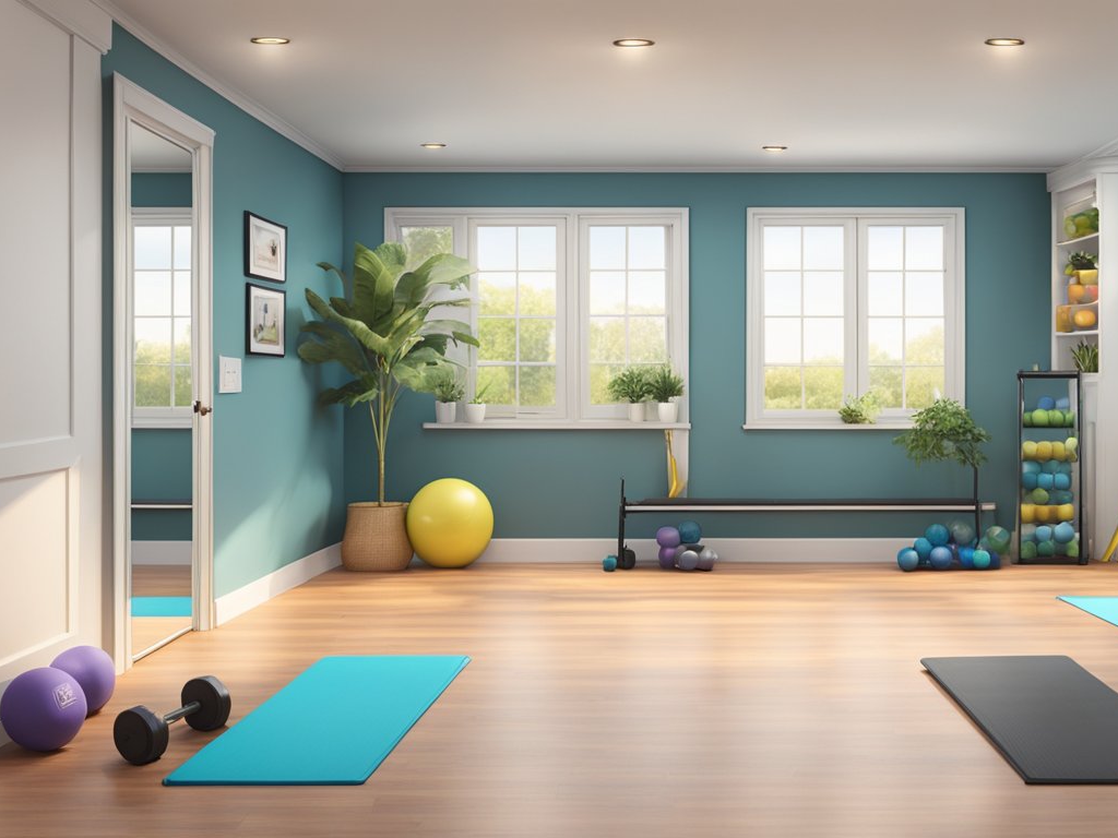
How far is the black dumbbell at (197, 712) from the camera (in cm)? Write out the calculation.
Edge pixels: (115, 747), (230, 694)
Physical size: about 37.5 cm
Size in the image = sqrt((230 - 115)^2 + (747 - 694)^2) = 127 px
Focal length: about 1150 px
Distance from the camera = focal length * physical size / size in the image = 1150 * 37.5 / 127 = 339.6 cm
